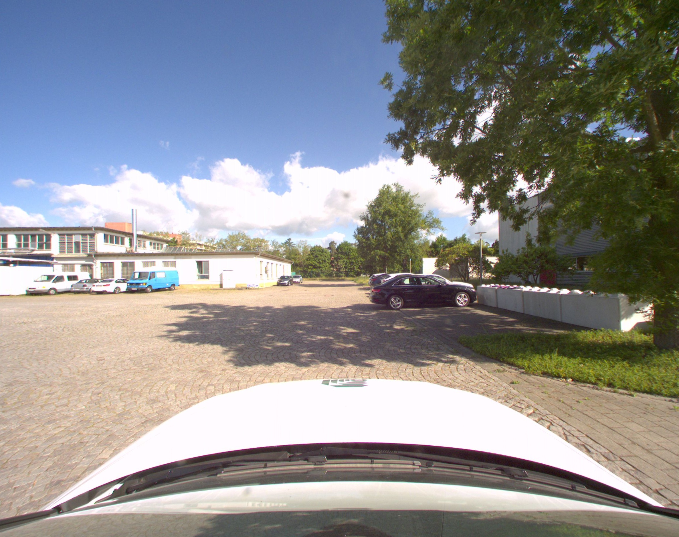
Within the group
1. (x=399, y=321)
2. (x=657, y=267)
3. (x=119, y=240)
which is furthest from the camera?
(x=119, y=240)

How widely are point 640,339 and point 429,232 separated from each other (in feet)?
155

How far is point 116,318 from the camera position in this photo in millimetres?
11884

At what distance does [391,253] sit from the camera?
31559 mm

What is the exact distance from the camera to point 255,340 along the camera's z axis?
7.00 metres

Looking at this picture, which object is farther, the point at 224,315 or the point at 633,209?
the point at 224,315

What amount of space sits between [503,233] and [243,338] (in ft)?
99.7

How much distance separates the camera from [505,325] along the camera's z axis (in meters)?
7.68

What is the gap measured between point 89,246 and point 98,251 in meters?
1.33

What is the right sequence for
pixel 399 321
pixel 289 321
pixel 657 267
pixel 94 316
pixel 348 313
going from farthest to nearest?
pixel 94 316 > pixel 348 313 > pixel 289 321 > pixel 399 321 > pixel 657 267

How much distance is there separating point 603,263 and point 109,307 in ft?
67.5

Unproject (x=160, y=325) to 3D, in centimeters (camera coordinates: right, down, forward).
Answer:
(-663, 207, 1024)

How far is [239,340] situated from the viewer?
7230mm

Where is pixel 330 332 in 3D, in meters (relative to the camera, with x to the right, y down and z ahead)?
(-0.24, 1.76, 7.69)

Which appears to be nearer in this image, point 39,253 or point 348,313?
point 348,313

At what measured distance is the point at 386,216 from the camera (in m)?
30.0

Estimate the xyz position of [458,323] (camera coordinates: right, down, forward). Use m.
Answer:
(3.56, 1.61, 8.26)

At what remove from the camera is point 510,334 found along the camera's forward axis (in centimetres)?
601

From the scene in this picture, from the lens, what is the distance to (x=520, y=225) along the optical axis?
277 inches

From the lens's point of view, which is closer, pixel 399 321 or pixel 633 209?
pixel 633 209

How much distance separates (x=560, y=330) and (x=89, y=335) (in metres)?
13.1

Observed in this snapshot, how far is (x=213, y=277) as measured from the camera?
32.1m

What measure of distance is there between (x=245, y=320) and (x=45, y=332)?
5971 millimetres
